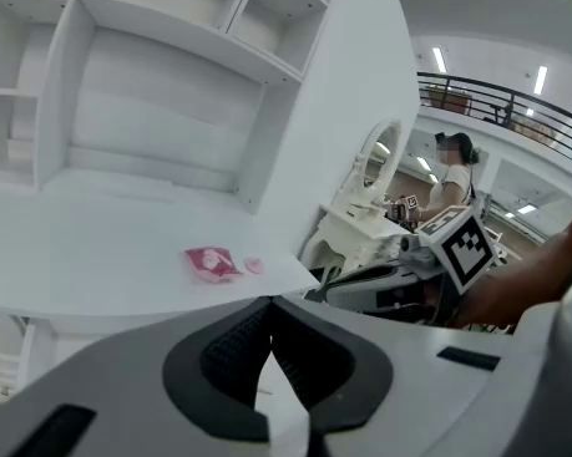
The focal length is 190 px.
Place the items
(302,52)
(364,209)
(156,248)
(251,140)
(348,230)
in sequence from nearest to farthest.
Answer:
(156,248) < (302,52) < (251,140) < (348,230) < (364,209)

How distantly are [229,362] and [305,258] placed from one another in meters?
1.46

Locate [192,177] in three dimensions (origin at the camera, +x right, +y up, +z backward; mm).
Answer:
(-387, 207, -703)

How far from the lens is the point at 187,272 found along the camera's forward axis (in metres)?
0.34

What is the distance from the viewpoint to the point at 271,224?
1147mm

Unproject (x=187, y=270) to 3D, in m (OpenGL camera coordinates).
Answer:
(-0.189, -0.087, -0.338)

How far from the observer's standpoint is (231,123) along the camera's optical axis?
683 millimetres

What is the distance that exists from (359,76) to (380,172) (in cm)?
97.7

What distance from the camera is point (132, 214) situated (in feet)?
1.29

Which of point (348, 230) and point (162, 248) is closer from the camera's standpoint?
point (162, 248)

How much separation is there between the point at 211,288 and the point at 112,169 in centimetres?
60.3

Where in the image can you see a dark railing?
[520,116]

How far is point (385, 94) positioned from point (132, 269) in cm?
174.1

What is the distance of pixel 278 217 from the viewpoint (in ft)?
3.78

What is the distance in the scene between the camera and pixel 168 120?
1.780 ft

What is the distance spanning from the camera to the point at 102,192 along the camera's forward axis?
0.39m

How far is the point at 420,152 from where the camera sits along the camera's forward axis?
420.0cm

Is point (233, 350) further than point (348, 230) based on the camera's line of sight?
No
